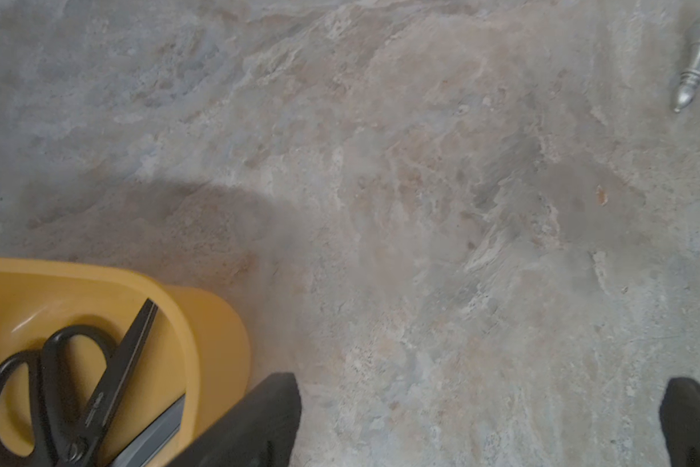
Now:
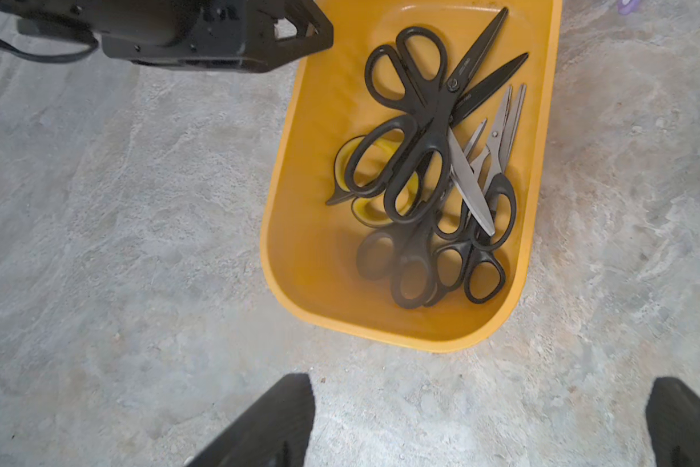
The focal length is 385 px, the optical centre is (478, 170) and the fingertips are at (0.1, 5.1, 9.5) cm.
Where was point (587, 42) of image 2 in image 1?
[412, 16]
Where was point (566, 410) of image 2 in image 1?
[388, 432]
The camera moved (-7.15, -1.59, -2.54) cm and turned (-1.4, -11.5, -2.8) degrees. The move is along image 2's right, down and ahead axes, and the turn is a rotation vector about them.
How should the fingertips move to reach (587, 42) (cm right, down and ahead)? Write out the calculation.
Same point in image 1: (412, 16)
Lens distortion: small
Without the rotation = (412, 16) rotated by (1.4, 11.5, 2.8) degrees = (497, 6)
Disparity in x = 497 - 587 = -90 px
Pixels from centre = 497 - 478 = 19 px
Depth = (focal length * move right - pixels from centre * move ahead) / disparity = (385 * (-7.15) - 19 * (-2.54)) / (-90) = (-2752.75 - (-48.26)) / (-90) = -2704.49 / (-90) = 30.0 cm
Right of the camera ~ 8.5 cm
Down from the camera ~ -9.3 cm
From the fingertips = (right, down, depth) - fingertips = (8.5, -9.3, 30.0) - (0.1, 5.1, 9.5) = (8.4, -14.4, 20.5) cm
Would the fingertips close on that exact spot? no
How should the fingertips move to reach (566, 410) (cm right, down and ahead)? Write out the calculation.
Same point in image 1: (388, 432)
Lens distortion: small
Without the rotation = (388, 432) rotated by (1.4, 11.5, 2.8) degrees = (456, 409)
Disparity in x = 456 - 566 = -110 px
Pixels from centre = 456 - 478 = -22 px
Depth = (focal length * move right - pixels from centre * move ahead) / disparity = (385 * (-7.15) - (-22) * (-2.54)) / (-110) = (-2752.75 - 55.88) / (-110) = -2808.63 / (-110) = 25.5 cm
Right of the camera ~ 5.9 cm
Down from the camera ~ 14.8 cm
From the fingertips = (right, down, depth) - fingertips = (5.9, 14.8, 25.5) - (0.1, 5.1, 9.5) = (5.8, 9.7, 16.0) cm
Would the fingertips close on that exact spot? no
